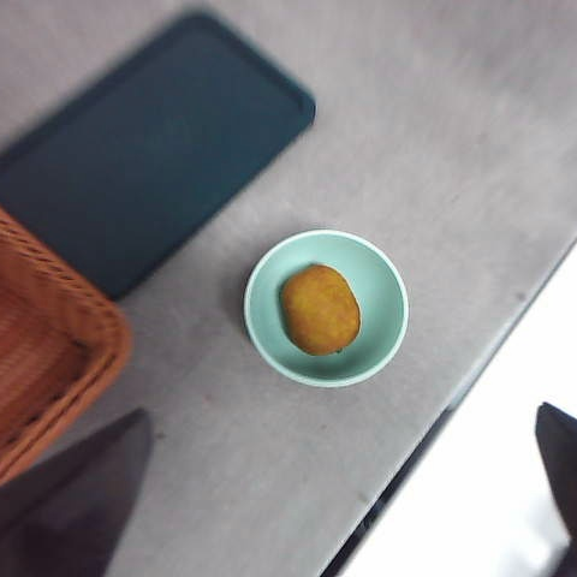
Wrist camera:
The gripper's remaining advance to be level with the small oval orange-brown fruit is 10.8 in.
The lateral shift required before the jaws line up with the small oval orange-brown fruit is 0.8 in to the left.
